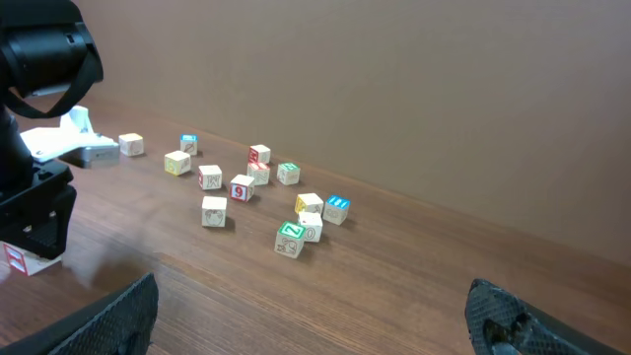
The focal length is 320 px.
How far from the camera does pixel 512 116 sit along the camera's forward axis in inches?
20.27

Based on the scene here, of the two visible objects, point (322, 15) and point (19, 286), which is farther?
point (322, 15)

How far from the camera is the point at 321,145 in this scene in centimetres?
65.6

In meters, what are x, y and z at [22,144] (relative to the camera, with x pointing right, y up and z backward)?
(-0.226, 0.025, -0.246)

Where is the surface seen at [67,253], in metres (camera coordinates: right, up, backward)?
(-0.258, -0.082, -0.334)

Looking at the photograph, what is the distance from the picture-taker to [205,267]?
35.2 cm

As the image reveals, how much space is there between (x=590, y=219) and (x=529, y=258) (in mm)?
139

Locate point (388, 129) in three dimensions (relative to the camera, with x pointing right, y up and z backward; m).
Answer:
(0.142, 0.087, -0.595)

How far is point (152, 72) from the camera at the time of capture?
0.75m

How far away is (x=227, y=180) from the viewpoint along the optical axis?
54.4 centimetres

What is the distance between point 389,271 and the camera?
40.4cm

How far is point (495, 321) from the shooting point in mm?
80

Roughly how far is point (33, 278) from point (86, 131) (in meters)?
0.15

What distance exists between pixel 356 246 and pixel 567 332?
1.264 ft

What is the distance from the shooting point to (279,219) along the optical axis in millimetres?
468

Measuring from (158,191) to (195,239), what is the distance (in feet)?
0.43

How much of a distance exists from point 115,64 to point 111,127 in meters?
0.22

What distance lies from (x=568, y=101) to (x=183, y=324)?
1.951ft

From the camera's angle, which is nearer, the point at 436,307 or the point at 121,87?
the point at 436,307

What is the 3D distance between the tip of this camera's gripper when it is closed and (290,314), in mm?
245

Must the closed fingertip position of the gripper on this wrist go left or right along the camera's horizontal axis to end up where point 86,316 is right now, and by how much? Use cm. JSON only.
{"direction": "left", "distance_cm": 4.8}

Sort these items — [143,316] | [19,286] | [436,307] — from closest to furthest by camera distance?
[143,316], [19,286], [436,307]

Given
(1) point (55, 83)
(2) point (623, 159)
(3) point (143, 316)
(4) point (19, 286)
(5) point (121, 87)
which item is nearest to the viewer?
(3) point (143, 316)

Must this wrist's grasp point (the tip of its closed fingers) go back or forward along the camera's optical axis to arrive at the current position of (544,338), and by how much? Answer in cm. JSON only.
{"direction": "back", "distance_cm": 3.1}

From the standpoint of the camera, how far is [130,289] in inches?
3.21

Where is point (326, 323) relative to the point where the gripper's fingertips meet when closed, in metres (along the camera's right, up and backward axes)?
(0.014, -0.110, -0.219)

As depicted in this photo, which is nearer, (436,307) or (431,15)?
(436,307)
